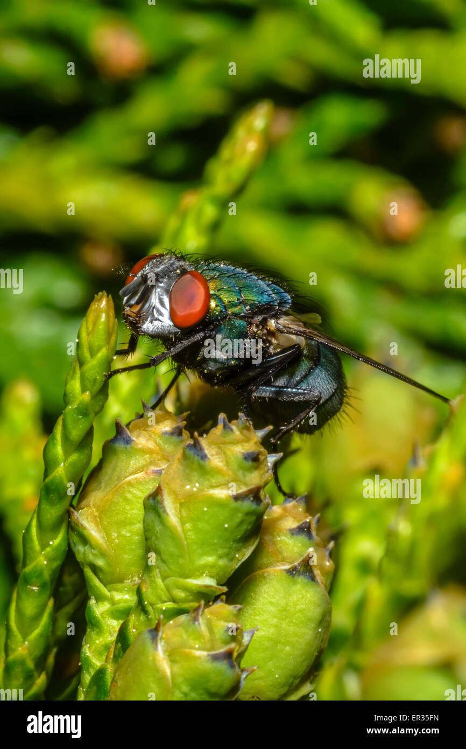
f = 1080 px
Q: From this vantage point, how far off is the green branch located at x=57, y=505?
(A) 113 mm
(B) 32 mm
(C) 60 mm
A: B
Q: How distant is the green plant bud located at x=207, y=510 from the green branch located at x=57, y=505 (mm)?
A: 5 mm
